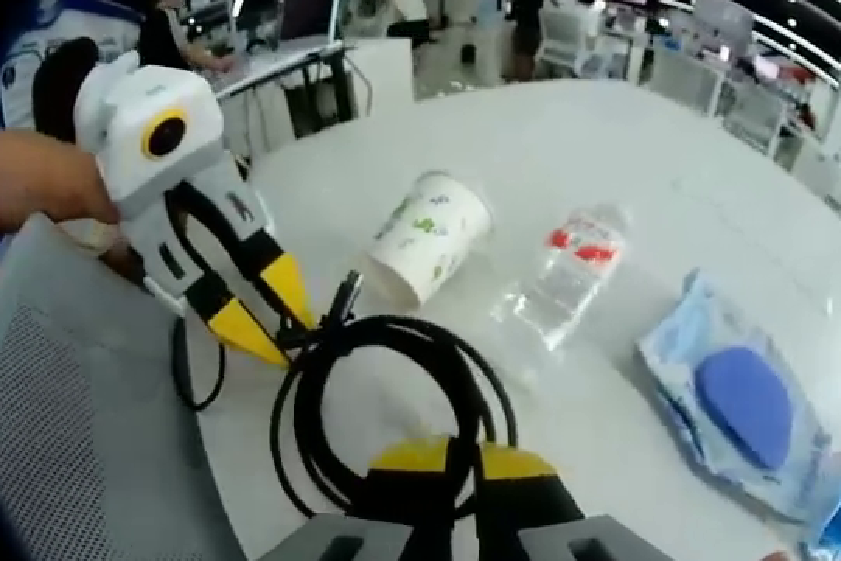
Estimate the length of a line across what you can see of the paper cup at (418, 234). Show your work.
Actual span: about 5.6 cm
Endpoints: (393, 215), (459, 266)
Apparent span = sqrt((459 - 393)^2 + (266 - 215)^2) = 83 px
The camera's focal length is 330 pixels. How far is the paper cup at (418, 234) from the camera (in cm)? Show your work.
Distance = focal length * actual span / apparent span = 330 * 5.6 / 83 = 22.3 cm
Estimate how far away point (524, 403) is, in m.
0.19
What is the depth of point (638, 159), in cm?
41.0
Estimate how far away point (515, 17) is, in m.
2.46
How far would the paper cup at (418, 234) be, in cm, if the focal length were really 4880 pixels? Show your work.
Distance = focal length * actual span / apparent span = 4880 * 5.6 / 83 = 329.3 cm
